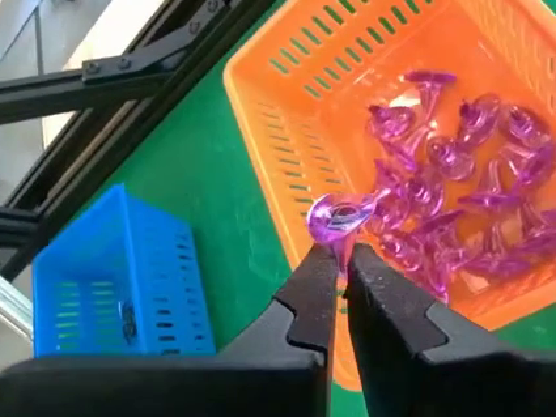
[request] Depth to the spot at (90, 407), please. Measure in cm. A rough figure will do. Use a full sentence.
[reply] Seen from the camera, the spot at (90, 407) lies at a depth of 4 cm.
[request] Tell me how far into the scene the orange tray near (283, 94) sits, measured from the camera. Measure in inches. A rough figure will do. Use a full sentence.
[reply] Relative to the camera, the orange tray near (283, 94) sits at a depth of 9 in.
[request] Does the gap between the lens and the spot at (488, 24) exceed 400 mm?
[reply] no
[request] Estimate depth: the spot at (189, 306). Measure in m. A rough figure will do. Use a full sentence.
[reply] From the lens, the spot at (189, 306) is about 0.25 m away.
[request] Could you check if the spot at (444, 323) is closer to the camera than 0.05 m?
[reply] no
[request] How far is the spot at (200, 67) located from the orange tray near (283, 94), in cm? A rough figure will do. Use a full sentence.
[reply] Measured point to point, the spot at (200, 67) and the orange tray near (283, 94) are 11 cm apart.
